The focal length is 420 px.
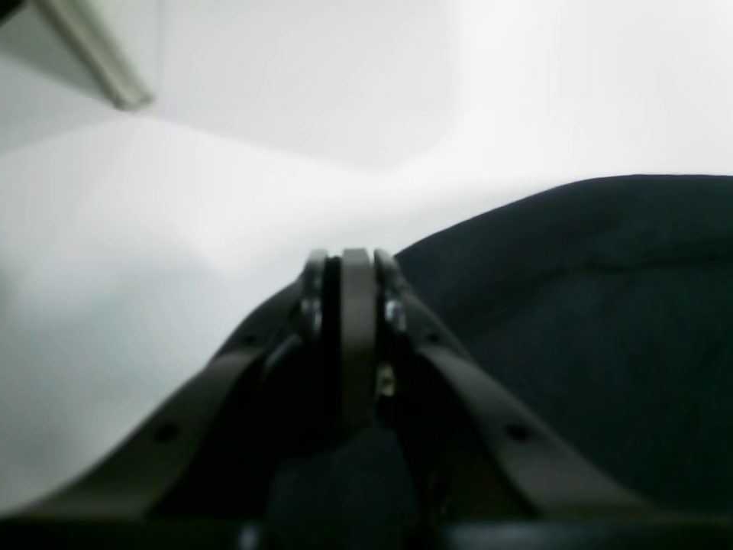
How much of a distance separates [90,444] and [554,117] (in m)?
0.28

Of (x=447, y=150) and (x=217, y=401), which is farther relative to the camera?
(x=447, y=150)

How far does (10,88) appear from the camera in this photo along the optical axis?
0.817 feet

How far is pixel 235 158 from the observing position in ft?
0.74

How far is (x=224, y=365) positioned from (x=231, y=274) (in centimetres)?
13.8

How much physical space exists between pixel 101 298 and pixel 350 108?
6.62 inches

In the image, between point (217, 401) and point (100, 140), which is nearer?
point (217, 401)

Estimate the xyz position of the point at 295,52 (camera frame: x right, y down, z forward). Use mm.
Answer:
(-43, -134, 248)

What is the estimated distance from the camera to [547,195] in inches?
8.33

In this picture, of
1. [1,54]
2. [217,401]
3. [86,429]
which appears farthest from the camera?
[1,54]

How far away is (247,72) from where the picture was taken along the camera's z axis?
0.803ft

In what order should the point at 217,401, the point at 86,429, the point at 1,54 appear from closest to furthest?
1. the point at 217,401
2. the point at 86,429
3. the point at 1,54

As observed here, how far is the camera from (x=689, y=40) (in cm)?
23.5

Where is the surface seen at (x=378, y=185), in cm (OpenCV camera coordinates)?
(0.6, -4.7, 22.1)

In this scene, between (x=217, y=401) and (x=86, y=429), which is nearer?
(x=217, y=401)

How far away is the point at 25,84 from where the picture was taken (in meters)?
0.25

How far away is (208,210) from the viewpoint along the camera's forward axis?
218mm

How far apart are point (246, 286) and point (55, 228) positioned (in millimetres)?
114

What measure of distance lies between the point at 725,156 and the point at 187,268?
0.905ft

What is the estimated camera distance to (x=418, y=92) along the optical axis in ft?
0.78

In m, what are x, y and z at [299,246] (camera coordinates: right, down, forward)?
(-0.034, -0.014, 0.209)

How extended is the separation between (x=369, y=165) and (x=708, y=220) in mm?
167

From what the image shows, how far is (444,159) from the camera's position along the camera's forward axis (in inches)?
8.86
